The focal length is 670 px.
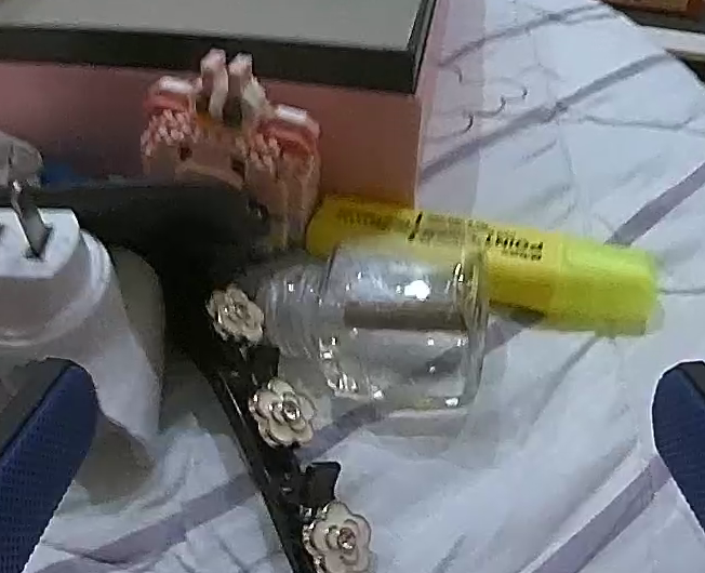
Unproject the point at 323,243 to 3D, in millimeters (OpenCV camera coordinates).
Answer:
(-8, -12, 194)

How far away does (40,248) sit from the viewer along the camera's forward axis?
4.96 inches

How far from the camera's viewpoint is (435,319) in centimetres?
15.7

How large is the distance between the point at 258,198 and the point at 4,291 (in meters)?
0.076

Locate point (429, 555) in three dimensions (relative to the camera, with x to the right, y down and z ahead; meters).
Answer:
(0.015, 0.057, 0.131)

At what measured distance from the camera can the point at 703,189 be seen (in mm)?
217

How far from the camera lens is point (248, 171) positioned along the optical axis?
172 mm

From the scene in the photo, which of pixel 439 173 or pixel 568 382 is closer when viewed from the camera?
pixel 568 382

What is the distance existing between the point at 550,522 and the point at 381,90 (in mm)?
120

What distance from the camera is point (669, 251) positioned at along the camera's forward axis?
0.639 feet

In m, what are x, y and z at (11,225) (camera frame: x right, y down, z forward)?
(-0.074, -0.011, 0.131)

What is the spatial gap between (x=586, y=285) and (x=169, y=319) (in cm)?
11.1

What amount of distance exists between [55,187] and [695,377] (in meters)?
0.141

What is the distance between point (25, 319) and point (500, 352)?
11.5cm

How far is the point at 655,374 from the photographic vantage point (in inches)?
6.39

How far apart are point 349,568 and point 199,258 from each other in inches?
3.28

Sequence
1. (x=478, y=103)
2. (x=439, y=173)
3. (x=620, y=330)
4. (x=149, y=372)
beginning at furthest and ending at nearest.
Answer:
(x=478, y=103) → (x=439, y=173) → (x=620, y=330) → (x=149, y=372)

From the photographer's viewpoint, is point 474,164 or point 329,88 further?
point 474,164

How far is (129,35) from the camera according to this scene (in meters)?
0.181

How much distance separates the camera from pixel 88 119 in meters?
0.203

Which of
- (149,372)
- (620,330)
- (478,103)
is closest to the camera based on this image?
(149,372)

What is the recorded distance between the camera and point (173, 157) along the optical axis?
0.175 meters
